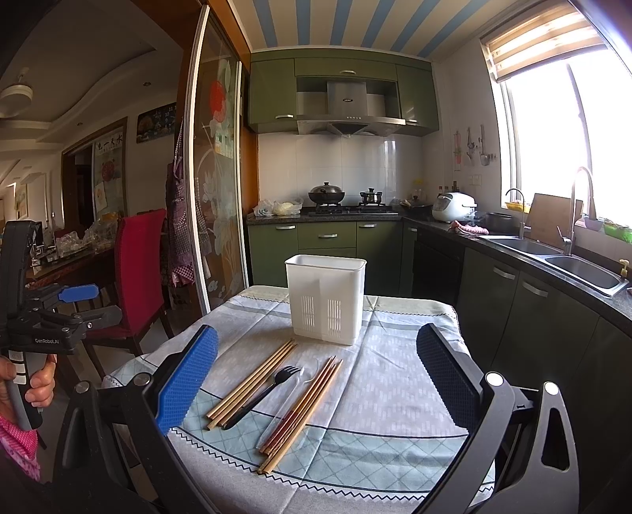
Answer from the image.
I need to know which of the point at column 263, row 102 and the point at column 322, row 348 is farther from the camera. point at column 263, row 102
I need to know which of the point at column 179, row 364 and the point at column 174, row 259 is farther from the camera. point at column 174, row 259
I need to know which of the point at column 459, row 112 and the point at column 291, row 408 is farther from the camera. point at column 459, row 112
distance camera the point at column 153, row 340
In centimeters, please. 155
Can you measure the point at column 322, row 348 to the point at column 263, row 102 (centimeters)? 204
